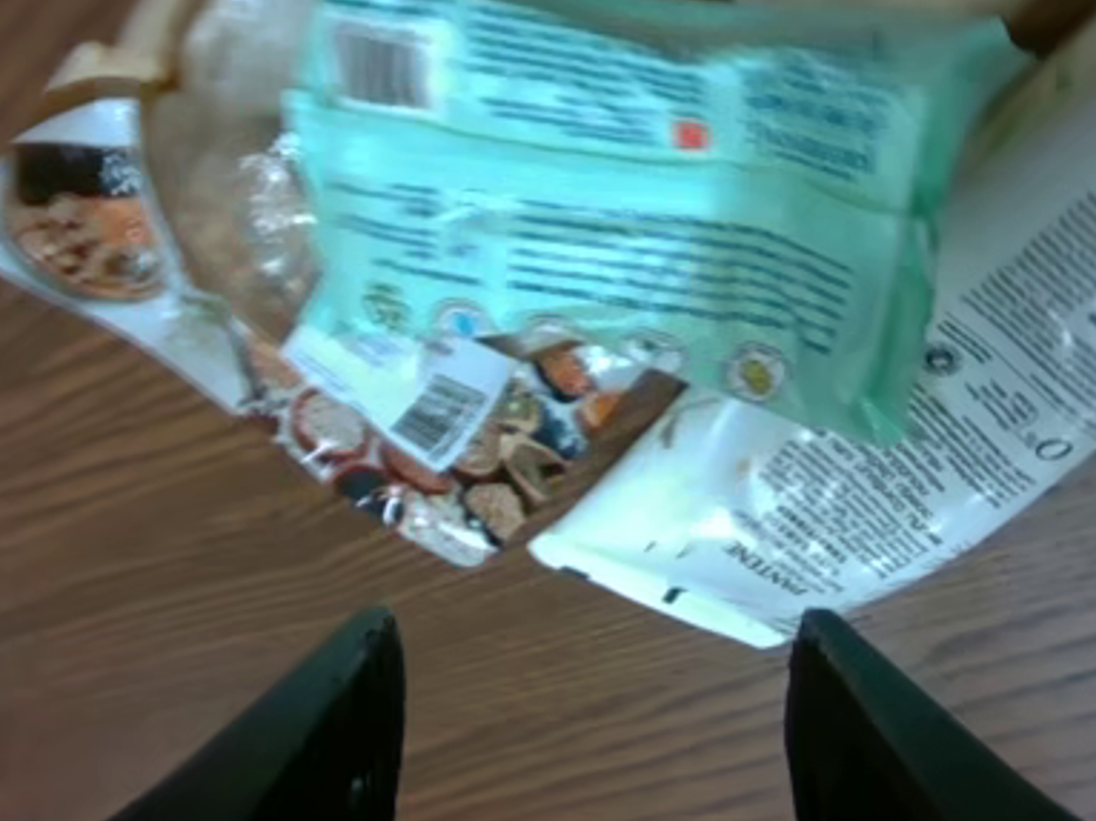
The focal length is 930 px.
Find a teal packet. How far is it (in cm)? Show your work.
Pixel: (639, 170)
Edges: (299, 146), (937, 231)
Size in the image = √((937 − 299)² + (231 − 146)²) = 644 px
True size ≈ 11.2 cm
Depth = focal length × true size ÷ size in the image = 930 × 11.2 ÷ 644 = 16.2 cm
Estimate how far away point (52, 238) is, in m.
0.210
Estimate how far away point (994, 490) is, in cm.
17.5
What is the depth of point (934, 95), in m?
0.137
